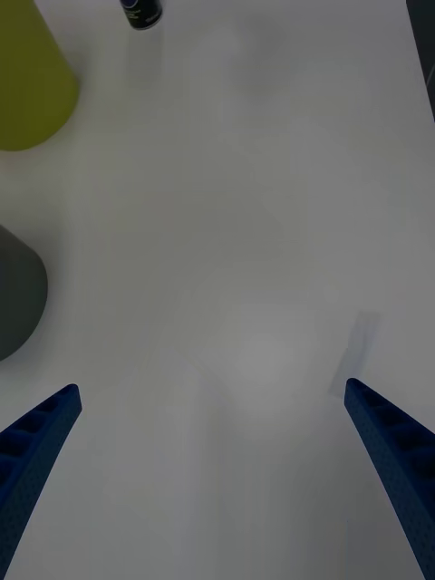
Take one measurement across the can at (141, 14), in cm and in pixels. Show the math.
Real span ~ 5.2 cm
Edge pixels: (125, 14), (161, 14)
Span in pixels = 161 - 125 = 36 px
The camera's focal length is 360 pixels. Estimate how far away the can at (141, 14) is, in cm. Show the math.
Distance = focal length * real span / span in pixels = 360 * 5.2 / 36 = 52.0 cm
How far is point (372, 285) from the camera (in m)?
0.345
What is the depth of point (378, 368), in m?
0.319
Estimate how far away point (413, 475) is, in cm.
9.1
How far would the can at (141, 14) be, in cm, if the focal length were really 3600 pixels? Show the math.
Distance = focal length * real span / span in pixels = 3600 * 5.2 / 36 = 520.0 cm
